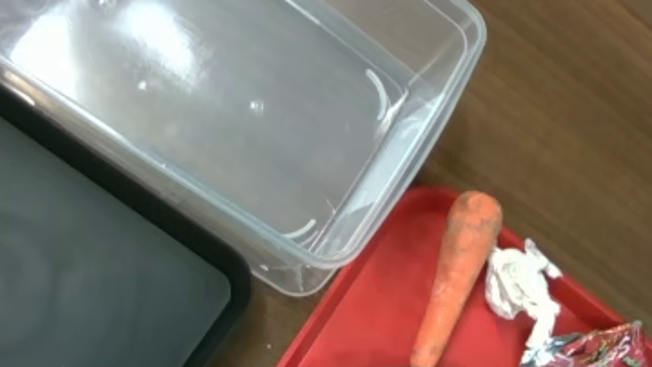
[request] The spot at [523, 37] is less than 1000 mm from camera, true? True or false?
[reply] true
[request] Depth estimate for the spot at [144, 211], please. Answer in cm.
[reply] About 37.7 cm from the camera.
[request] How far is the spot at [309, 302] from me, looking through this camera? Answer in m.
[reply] About 0.389 m.
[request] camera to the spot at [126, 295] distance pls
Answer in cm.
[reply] 36.6 cm or so.
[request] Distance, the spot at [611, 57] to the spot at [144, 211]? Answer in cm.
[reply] The distance is about 40.4 cm.
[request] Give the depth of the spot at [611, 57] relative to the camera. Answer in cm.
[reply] Roughly 50.3 cm.
